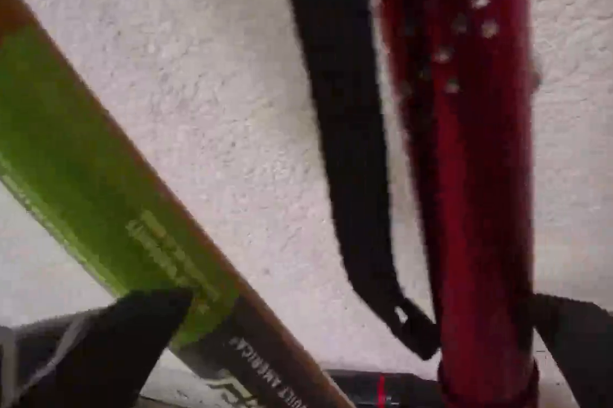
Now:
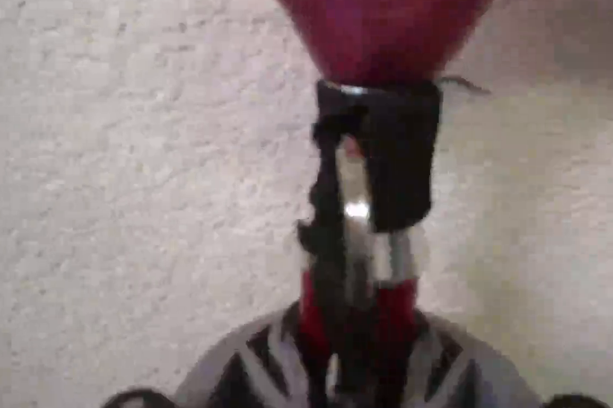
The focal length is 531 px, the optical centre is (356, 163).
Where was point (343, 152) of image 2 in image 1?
moved
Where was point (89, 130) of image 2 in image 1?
out of view
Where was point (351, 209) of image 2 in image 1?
moved
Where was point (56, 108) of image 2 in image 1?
out of view
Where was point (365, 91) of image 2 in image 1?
moved
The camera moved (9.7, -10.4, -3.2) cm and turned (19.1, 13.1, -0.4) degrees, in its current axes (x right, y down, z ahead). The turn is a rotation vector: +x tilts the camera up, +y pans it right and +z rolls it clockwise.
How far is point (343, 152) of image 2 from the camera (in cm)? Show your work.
In image 1: it moved, so can't triangulate
Depth ≈ 7.4 cm
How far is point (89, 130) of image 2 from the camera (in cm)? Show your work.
In image 1: out of view, so can't triangulate
Depth ≈ 12.6 cm
